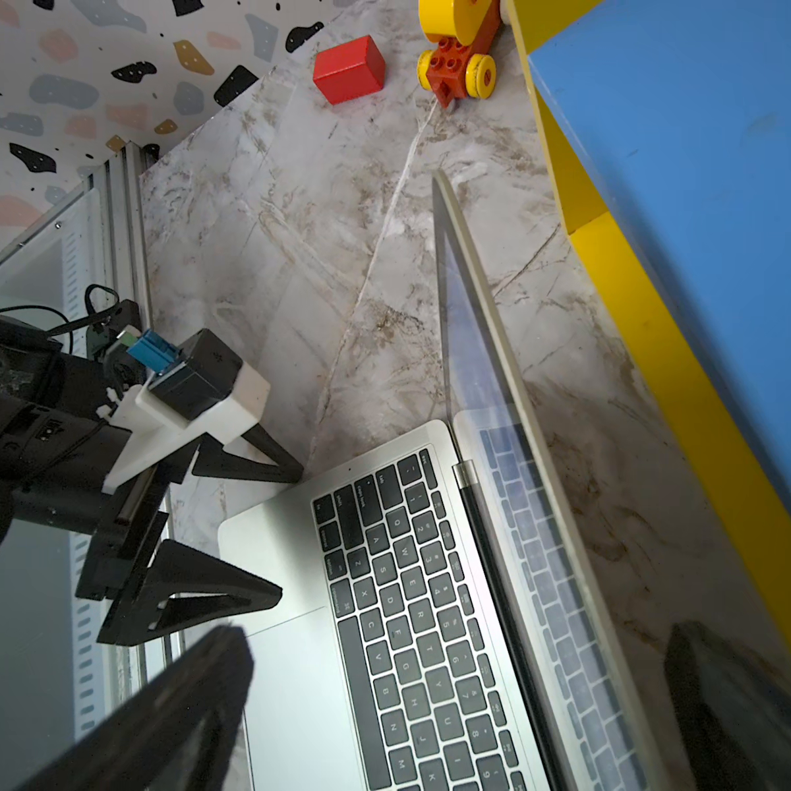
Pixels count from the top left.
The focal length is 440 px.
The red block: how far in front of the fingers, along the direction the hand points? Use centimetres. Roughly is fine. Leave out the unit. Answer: 40
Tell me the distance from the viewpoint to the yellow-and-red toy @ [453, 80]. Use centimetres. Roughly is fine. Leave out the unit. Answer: 35
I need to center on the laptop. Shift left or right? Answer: left
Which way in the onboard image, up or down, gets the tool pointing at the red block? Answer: up
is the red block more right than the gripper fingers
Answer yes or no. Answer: No
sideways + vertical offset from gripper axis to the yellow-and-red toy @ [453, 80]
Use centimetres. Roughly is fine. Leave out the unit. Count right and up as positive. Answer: [-1, 14]
